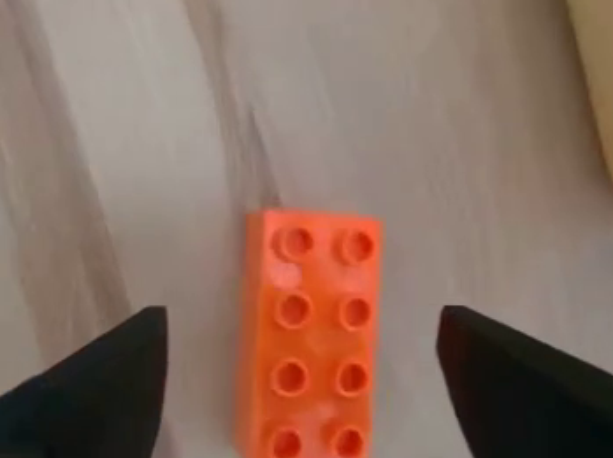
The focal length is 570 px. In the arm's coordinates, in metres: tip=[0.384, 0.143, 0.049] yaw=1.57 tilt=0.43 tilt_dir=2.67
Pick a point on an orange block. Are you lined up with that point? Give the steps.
Orange block: pixel (310, 290)
Going straight down, the gripper lands at: (270, 312)
Error right in the image ≈ 0.009 m
Error up in the image ≈ 0.005 m
Image right, in the arm's axes = (cos(yaw), sin(yaw)) = (cos(1.57), sin(1.57)) = (0.001, 1.000)
Image up, in the arm's axes = (-sin(yaw), cos(yaw)) = (-1.000, 0.001)
Move = error right · image right + error up · image up = 0.009 · (0.001, 1.000) + 0.005 · (-1.000, 0.001) = (-0.005, 0.009) m
Goal = tip + move = (0.384, 0.143) + (-0.005, 0.009) = (0.379, 0.152) m
Distance to move = √((-0.005)² + 0.009²) = 0.010 m
Lined up (within 0.02 m)? 0.010 < 0.02, so yes
